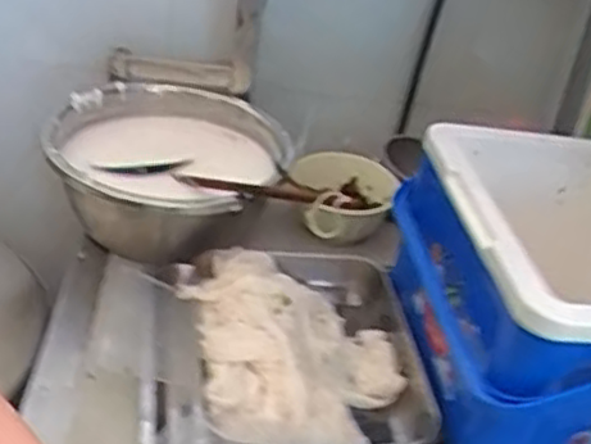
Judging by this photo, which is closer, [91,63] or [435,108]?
[91,63]

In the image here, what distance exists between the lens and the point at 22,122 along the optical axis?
965mm

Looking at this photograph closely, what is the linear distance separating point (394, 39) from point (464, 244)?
0.48 m

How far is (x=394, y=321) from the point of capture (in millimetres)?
796

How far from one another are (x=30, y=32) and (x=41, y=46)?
0.02m

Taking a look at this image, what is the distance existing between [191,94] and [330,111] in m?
0.19

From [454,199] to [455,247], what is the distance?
0.04m

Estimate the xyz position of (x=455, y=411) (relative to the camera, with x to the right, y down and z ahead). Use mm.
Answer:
(130, 154, 667)

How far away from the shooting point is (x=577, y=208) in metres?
0.77

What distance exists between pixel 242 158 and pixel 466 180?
0.34 m

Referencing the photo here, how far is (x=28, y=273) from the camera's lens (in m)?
0.92

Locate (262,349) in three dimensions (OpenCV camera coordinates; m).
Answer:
(-0.029, 0.109, 0.695)

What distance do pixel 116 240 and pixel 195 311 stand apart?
18.1cm

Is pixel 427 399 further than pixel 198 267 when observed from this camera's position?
No

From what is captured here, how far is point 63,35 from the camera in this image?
0.97 metres

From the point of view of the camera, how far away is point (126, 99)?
96.2 centimetres

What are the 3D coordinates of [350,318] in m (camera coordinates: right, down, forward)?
(0.056, 0.098, 0.826)

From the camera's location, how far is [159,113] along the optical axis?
38.56 inches

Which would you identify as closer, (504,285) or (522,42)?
(504,285)

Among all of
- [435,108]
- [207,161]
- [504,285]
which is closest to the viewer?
[504,285]

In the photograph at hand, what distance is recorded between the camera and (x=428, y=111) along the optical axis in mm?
1257

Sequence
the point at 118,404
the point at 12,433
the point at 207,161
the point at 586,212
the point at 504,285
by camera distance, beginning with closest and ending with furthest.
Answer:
the point at 12,433 → the point at 504,285 → the point at 118,404 → the point at 586,212 → the point at 207,161

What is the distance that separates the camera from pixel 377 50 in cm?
103.8
